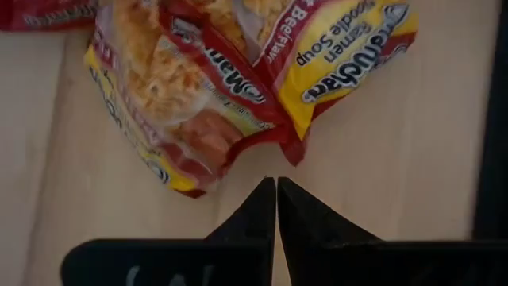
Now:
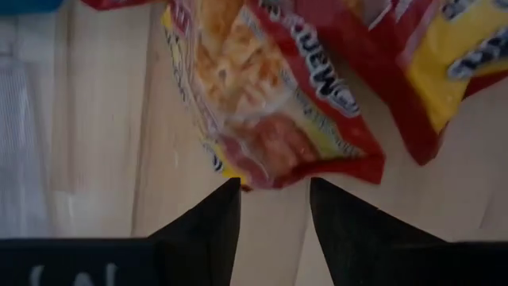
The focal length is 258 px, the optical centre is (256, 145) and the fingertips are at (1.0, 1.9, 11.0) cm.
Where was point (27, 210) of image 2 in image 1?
out of view
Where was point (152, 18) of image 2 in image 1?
[66, 53]
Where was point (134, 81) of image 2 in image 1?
[43, 108]
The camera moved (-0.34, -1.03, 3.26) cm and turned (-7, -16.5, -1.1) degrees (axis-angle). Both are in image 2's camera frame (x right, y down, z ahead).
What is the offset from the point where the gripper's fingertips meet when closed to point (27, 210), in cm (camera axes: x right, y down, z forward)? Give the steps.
Same point in image 1: out of view, so can't triangulate
Depth by eye ≈ 23.0 cm
Right of the camera ≈ -20.7 cm
Down from the camera ≈ 5.9 cm
Offset = (right, down, depth) - fingertips = (-20.7, 5.9, 23.0) - (1.0, 1.9, 11.0) = (-21.7, 4.0, 12.0) cm
Between the fingers? no
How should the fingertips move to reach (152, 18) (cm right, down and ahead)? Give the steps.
Same point in image 1: (66, 53)
Lens distortion: small, but the parallax is too slight for a reliable depth
Depth by eye ≈ 18.5 cm
Right of the camera = (x - centre x) · depth / focal length = (152 - 256) · 18.5 / 258 = -7.5 cm
Down from the camera = (y - centre y) · depth / focal length = (18 - 145) · 18.5 / 258 = -9.1 cm
Offset = (right, down, depth) - fingertips = (-7.5, -9.1, 18.5) - (1.0, 1.9, 11.0) = (-8.5, -11.0, 7.5) cm
Between the fingers? no
